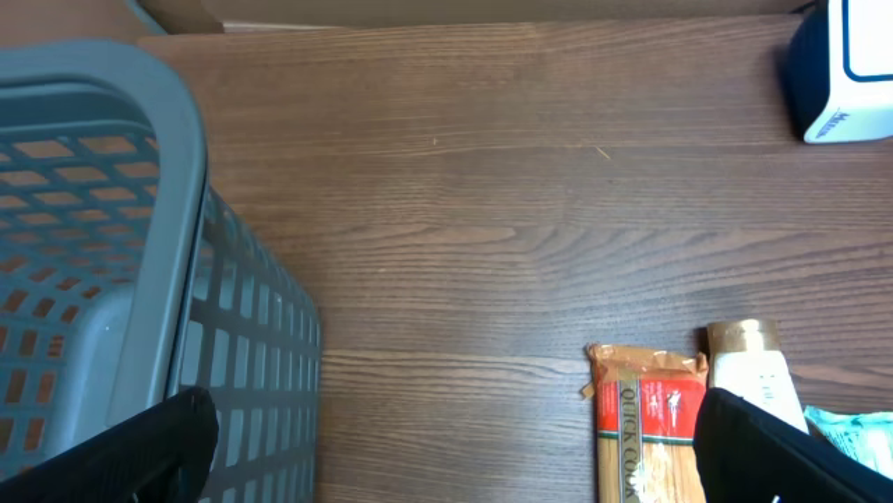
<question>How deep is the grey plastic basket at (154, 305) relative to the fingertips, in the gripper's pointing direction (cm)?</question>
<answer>5.4</answer>
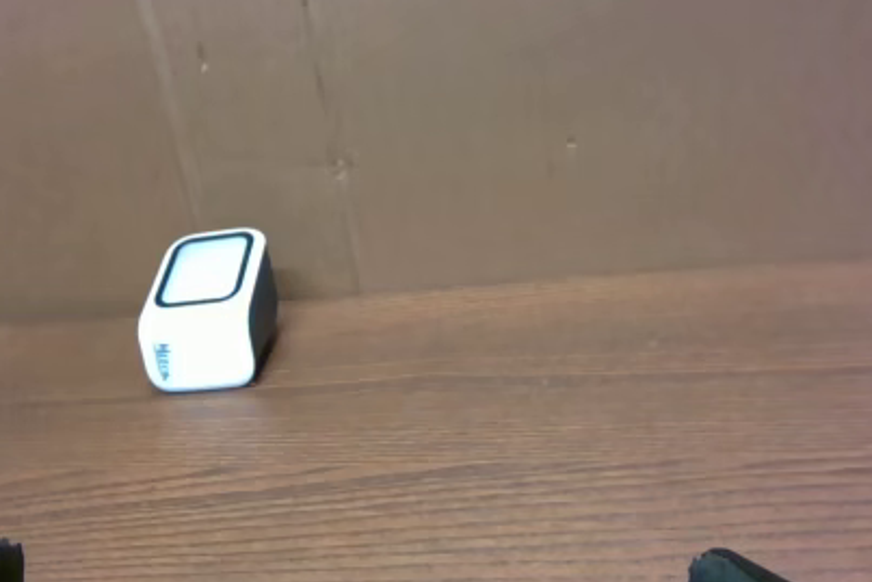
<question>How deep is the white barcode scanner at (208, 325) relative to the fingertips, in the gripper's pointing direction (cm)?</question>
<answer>39.7</answer>
